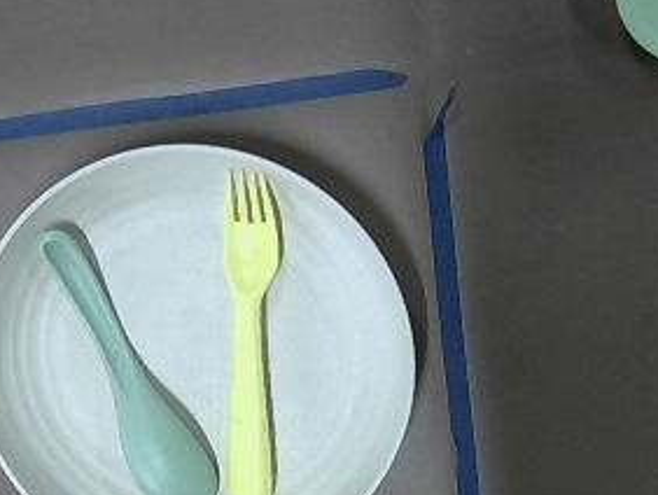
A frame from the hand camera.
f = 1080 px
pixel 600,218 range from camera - 486 mm
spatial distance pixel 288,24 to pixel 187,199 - 90 mm
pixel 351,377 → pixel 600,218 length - 134 mm
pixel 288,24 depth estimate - 481 mm
